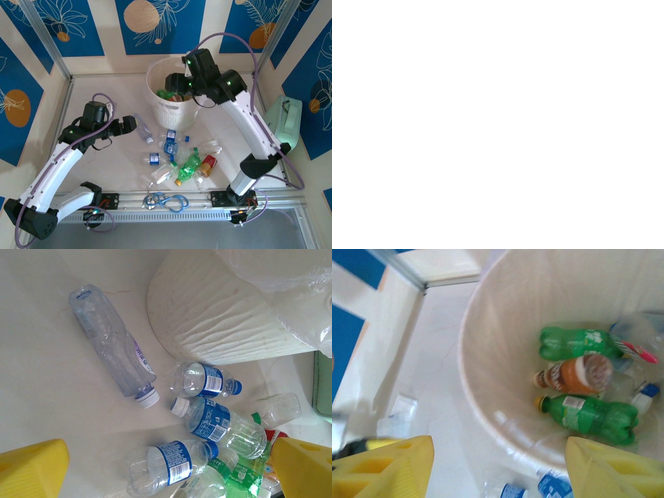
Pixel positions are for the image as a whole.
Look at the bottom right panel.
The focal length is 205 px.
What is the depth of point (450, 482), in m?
0.508
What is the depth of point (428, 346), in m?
0.682
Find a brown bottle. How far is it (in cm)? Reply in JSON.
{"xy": [573, 374], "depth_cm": 29.2}
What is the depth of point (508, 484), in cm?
41.7
